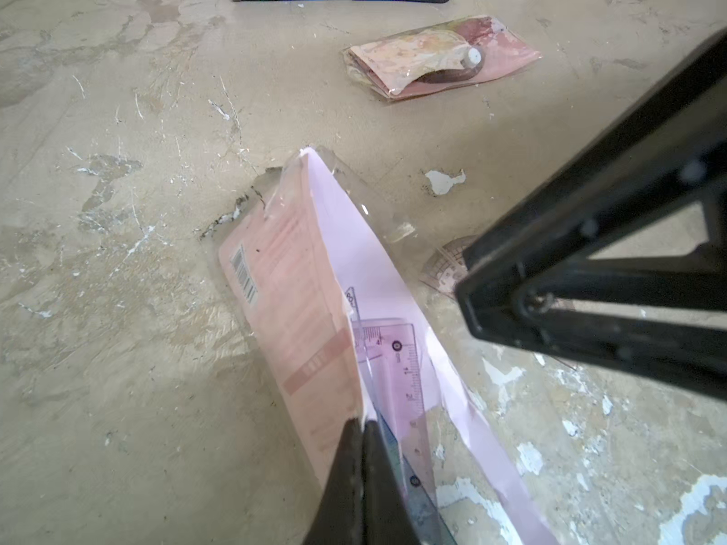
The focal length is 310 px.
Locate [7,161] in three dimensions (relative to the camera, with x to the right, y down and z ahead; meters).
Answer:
(-0.227, -0.067, 0.194)

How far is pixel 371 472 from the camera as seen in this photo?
0.073m

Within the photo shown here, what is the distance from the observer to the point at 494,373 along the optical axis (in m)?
0.167

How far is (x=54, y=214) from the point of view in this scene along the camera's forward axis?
181mm

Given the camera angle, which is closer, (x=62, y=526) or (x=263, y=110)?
(x=62, y=526)

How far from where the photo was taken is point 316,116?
23.4cm

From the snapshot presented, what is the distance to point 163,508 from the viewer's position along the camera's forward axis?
131 mm

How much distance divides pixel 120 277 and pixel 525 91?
1.095ft

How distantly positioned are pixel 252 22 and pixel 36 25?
0.568 ft

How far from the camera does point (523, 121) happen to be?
0.252 meters

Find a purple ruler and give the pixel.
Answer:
(403, 369)

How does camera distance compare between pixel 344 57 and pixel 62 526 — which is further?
pixel 344 57

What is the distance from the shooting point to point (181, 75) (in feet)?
0.787

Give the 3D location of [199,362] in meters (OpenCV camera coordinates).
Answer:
(-0.084, 0.043, 0.156)

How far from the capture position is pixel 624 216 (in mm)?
54

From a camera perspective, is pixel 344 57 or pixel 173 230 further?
pixel 344 57

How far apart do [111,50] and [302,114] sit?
0.168 m

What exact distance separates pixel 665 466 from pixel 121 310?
291 millimetres
